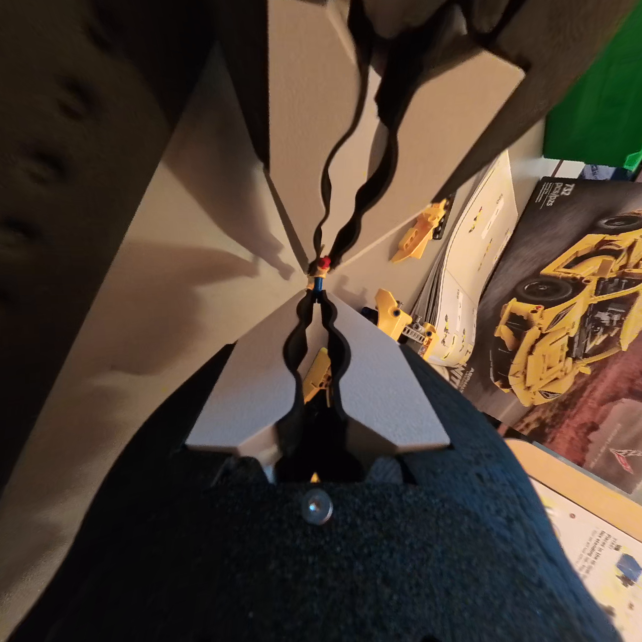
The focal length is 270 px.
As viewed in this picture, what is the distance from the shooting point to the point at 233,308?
6.32 inches

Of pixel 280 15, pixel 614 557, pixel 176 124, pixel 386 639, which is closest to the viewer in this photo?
pixel 386 639

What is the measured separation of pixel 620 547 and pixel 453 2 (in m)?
0.591

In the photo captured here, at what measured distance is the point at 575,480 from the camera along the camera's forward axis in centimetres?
37.3

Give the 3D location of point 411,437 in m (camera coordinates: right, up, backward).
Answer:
(0.022, -0.028, -0.065)

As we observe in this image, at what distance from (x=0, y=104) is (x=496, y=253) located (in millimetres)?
505

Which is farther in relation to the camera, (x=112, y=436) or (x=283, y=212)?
(x=112, y=436)

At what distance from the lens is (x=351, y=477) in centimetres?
21.0

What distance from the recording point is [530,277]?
425 mm

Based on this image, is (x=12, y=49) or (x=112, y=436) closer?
(x=12, y=49)

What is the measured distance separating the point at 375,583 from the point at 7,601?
0.734 feet

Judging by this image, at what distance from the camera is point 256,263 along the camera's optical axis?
159 mm

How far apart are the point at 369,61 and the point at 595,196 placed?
1.572ft

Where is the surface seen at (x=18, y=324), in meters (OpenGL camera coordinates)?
(-0.099, -0.001, -0.089)

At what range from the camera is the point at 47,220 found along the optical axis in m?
0.084

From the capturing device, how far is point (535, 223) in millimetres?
427

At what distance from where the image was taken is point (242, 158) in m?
0.132
